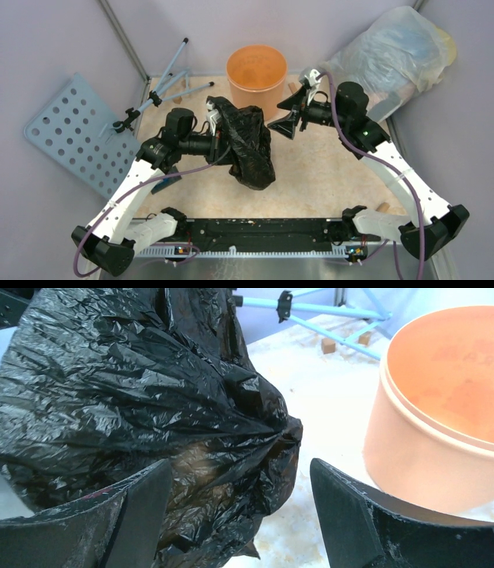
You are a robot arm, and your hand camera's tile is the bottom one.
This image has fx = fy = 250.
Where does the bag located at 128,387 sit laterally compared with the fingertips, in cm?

6.8 centimeters left

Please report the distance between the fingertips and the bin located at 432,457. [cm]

26.5 centimeters

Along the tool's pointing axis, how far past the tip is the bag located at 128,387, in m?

0.037 meters

